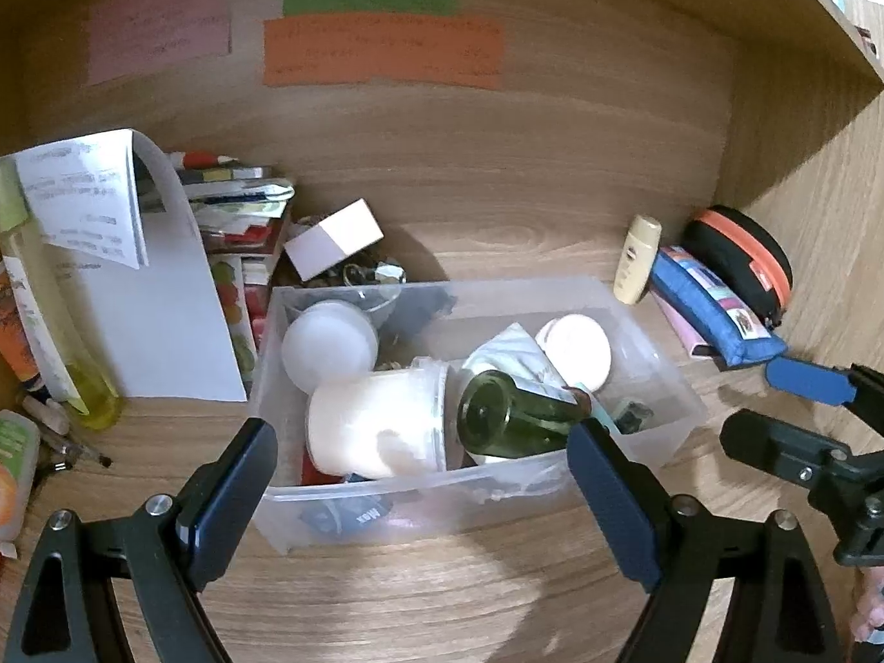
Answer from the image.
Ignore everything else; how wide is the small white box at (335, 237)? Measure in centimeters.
around 3.5 cm

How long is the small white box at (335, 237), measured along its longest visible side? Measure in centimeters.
around 7.1 cm

